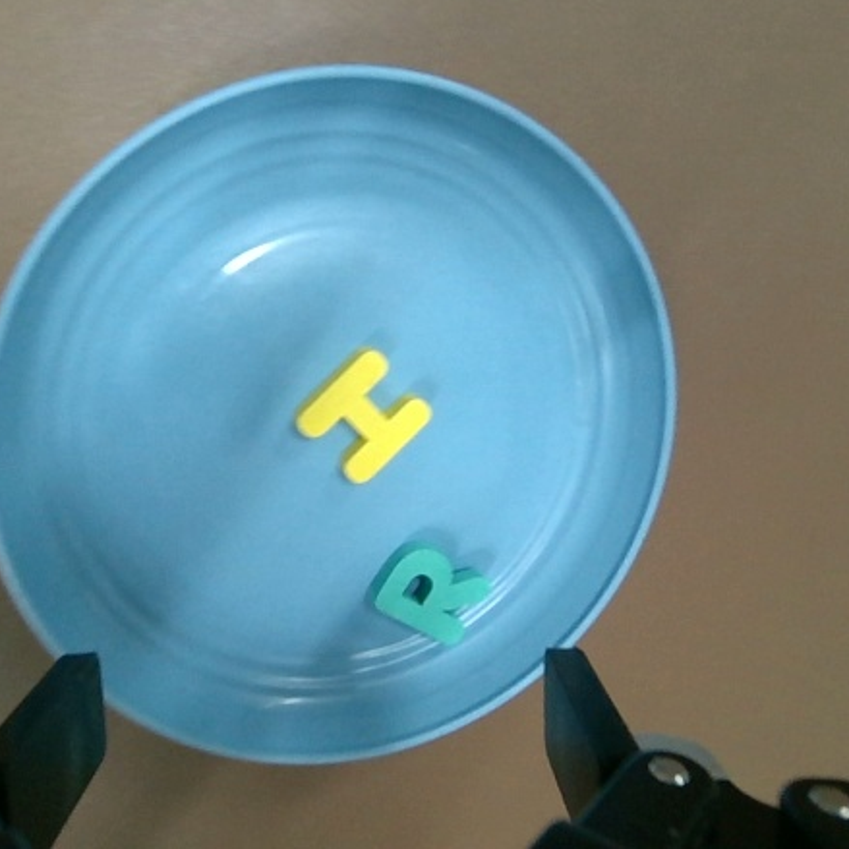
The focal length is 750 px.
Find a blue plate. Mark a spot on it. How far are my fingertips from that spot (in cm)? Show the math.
Where the fingertips would meet: pixel (325, 660), depth ≈ 16.4 cm
Blue plate: pixel (140, 250), depth ≈ 19.6 cm
Forward = object depth - fingertip depth = 19.6 - 16.4 = 3.2 cm
Right of the fingertips ≈ -5.1 cm
Down from the fingertips ≈ -9.6 cm
Total distance = sqrt(forward^2 + right^2 + down^2) = sqrt(3.2^2 + (-5.1)^2 + (-9.6)^2) = 11.3 cm
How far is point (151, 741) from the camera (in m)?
0.234
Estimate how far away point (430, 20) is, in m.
0.214
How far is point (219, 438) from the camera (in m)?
0.216
